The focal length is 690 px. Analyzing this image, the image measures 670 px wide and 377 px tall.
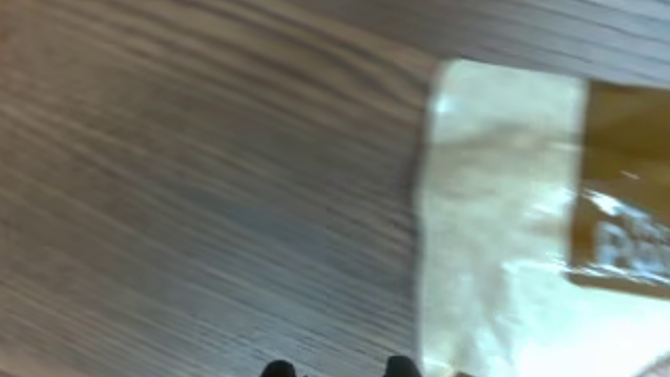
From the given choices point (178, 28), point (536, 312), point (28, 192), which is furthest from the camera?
point (28, 192)

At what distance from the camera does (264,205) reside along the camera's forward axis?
0.783 feet

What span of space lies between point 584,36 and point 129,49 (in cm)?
14.9

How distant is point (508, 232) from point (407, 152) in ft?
0.14

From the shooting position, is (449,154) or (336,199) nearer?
(449,154)

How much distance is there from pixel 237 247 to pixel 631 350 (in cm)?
13.1

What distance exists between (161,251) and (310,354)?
0.216ft

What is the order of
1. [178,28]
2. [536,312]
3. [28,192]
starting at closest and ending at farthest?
1. [536,312]
2. [178,28]
3. [28,192]

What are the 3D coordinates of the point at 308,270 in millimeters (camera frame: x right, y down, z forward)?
(-9, 28, 242)

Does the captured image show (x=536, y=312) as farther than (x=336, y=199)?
No

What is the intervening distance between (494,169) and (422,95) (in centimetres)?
3.4

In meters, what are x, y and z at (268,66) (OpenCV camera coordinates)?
(-0.022, -0.041, 0.226)

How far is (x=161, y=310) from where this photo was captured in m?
0.26

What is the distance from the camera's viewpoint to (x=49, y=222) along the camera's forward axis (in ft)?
0.84

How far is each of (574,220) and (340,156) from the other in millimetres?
77

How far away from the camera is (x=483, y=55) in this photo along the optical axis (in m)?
0.21

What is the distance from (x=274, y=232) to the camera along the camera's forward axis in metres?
0.24

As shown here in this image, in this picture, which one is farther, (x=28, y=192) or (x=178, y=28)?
(x=28, y=192)

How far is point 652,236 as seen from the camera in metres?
0.20

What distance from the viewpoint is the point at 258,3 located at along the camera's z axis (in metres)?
0.22

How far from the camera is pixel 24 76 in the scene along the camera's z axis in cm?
24.2

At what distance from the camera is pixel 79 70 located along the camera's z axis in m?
0.24

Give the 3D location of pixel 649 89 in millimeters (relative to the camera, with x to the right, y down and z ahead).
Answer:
(95, -30, 205)
